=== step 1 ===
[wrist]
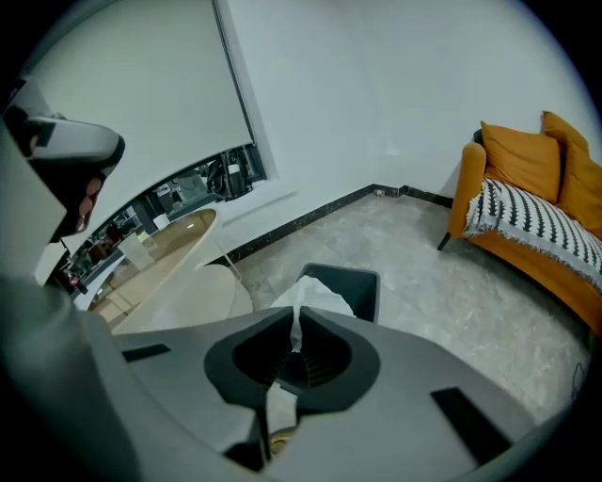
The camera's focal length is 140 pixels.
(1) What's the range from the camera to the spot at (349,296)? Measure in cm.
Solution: It's 34.3 centimeters away.
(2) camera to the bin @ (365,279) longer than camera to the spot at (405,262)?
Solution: Nope.
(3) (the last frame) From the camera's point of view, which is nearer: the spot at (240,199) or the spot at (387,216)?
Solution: It's the spot at (240,199).
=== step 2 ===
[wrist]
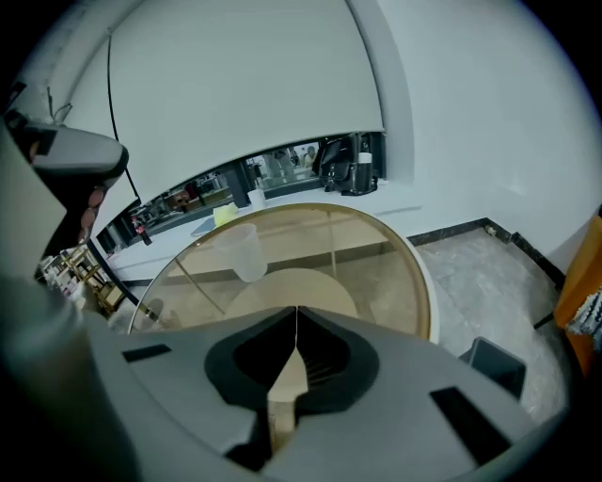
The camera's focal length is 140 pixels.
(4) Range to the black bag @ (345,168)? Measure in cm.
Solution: It's roughly 57.3 centimeters from the lens.
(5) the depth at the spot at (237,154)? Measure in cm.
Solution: 64.6 centimeters.
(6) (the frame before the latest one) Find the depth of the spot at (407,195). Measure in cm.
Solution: Approximately 111.8 centimeters.
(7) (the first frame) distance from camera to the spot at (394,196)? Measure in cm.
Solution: Approximately 113.9 centimeters.
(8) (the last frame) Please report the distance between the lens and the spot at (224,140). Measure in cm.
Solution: Its depth is about 60.1 centimeters.
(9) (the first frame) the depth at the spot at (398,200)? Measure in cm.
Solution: Depth: 108.4 centimeters.
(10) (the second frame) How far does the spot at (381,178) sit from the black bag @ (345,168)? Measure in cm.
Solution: The distance is about 35.3 centimeters.
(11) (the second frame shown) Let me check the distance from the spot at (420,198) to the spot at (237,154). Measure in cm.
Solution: Somewhere around 97.2 centimeters.
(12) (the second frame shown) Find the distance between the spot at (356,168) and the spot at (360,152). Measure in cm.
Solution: Looks like 7.5 centimeters.
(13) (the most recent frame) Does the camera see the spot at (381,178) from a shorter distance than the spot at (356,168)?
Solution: Nope.
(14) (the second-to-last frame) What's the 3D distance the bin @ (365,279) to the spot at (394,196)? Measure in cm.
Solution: That's roughly 120.2 centimeters.
